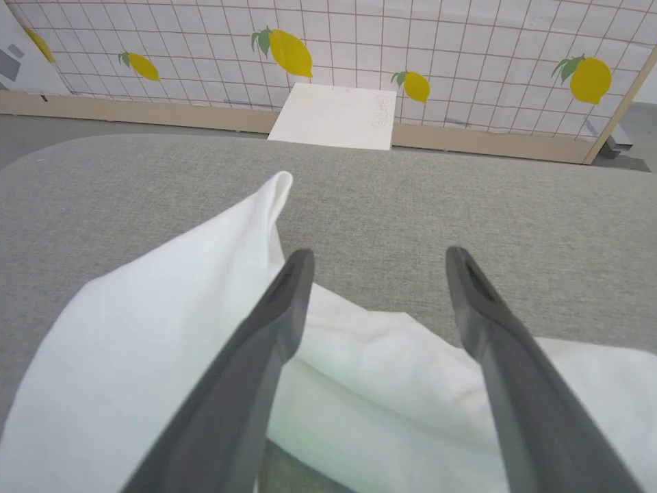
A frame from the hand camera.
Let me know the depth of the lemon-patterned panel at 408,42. Close to 0.589 meters.
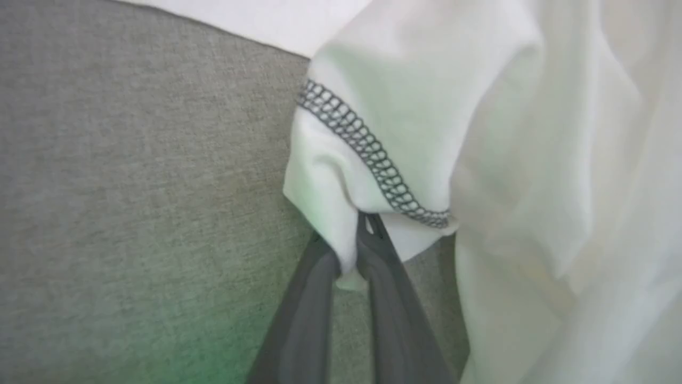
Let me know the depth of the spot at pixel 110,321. Close to 0.074 meters.
